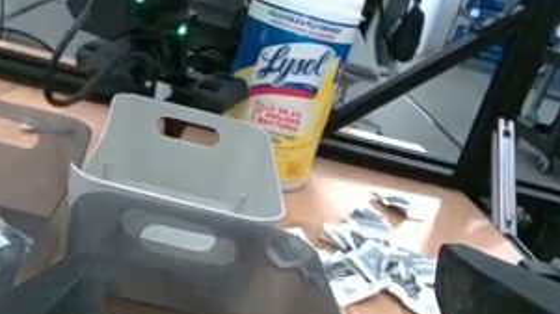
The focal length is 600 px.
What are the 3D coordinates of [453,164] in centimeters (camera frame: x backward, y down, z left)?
(-85.2, 1.0, -23.1)

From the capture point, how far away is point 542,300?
8.4 cm

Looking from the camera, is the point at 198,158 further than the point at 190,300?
Yes

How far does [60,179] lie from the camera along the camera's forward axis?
0.435 meters

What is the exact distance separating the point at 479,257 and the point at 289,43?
489mm

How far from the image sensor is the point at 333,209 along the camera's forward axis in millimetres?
630

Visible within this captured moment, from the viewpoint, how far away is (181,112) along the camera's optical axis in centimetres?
52.1

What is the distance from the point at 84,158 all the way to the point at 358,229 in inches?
10.37

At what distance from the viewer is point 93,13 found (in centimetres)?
47.5

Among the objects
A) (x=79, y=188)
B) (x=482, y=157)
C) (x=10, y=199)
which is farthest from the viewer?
(x=482, y=157)

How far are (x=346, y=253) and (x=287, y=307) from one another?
0.580 feet

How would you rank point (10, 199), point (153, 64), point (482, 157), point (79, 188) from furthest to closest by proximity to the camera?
point (482, 157) → point (153, 64) → point (10, 199) → point (79, 188)

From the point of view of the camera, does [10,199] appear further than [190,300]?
Yes

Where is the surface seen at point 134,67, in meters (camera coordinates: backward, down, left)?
(-0.527, -0.080, 0.130)

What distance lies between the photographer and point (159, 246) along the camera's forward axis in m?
0.348

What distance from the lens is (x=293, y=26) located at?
57.0cm

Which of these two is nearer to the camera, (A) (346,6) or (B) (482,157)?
(A) (346,6)

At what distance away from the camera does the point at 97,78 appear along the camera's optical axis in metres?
0.521

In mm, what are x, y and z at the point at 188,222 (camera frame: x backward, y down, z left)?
(-341, 37, 53)

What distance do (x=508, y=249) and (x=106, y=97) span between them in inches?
19.26

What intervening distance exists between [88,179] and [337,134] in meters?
0.515

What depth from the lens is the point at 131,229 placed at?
34.3cm

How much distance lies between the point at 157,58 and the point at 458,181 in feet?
1.497
